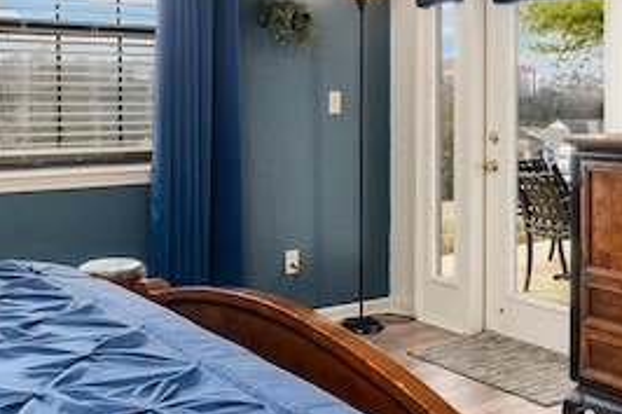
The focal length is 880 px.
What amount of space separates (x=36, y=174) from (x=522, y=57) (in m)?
2.34

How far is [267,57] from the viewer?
14.6 ft

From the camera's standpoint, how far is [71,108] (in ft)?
13.1

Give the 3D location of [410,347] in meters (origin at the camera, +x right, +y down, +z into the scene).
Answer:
(0.49, 0.68, 4.39)

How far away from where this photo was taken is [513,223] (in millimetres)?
4385

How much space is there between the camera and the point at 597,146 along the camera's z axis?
3091 mm

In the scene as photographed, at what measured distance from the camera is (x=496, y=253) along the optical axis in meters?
4.47

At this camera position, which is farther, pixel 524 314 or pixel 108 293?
pixel 524 314

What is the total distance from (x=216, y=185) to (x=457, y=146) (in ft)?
4.14

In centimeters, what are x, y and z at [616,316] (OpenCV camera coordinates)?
(109, 39, 313)

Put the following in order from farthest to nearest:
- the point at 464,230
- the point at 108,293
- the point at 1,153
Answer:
the point at 464,230 > the point at 1,153 > the point at 108,293

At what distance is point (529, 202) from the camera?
430cm

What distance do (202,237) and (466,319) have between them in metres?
1.44

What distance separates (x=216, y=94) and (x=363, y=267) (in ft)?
4.35

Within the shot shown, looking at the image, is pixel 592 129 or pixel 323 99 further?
pixel 323 99

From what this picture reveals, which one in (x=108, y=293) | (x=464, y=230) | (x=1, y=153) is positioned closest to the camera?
(x=108, y=293)

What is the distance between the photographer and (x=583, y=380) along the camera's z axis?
3.26m

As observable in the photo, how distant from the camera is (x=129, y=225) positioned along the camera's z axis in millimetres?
4160

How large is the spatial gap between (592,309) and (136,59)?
91.4 inches

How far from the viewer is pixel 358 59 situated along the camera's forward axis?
4768 mm

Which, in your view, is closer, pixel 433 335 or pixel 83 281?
pixel 83 281

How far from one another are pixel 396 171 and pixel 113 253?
1647mm

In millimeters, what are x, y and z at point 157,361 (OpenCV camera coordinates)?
(-268, 268, 1624)
